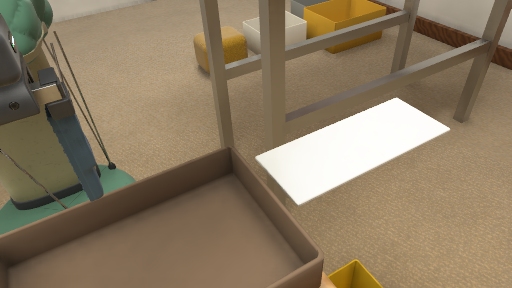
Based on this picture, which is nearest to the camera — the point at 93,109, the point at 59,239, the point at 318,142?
the point at 59,239

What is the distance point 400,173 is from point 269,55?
90.2 centimetres

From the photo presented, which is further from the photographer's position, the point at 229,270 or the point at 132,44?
the point at 132,44

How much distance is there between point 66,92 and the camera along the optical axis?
0.22 meters

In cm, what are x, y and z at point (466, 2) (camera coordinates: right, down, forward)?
(136.8, -92.0, 236.2)

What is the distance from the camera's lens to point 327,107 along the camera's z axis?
1.24 meters

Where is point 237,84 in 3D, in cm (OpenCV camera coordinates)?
(-11.4, -36.5, 223.1)

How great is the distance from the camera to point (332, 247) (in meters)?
1.30

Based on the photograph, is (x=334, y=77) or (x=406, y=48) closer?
(x=406, y=48)

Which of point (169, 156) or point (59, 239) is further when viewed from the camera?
point (169, 156)

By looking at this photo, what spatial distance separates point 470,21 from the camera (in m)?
2.38

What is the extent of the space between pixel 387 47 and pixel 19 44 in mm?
2294

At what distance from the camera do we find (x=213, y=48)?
4.574ft

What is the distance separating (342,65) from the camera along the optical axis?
2347 mm

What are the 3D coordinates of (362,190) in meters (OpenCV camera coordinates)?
(0.442, 0.193, 1.508)

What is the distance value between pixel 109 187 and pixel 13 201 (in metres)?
0.30

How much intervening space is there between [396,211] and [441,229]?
16.5 centimetres

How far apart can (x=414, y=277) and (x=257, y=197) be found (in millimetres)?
956

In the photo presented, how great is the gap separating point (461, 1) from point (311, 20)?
38.48 inches

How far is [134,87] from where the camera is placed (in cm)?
226.9

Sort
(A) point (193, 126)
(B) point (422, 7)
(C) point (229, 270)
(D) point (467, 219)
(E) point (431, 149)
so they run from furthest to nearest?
(B) point (422, 7)
(A) point (193, 126)
(E) point (431, 149)
(D) point (467, 219)
(C) point (229, 270)

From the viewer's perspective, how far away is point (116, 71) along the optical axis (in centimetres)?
244.9

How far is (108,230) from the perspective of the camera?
48.1 centimetres
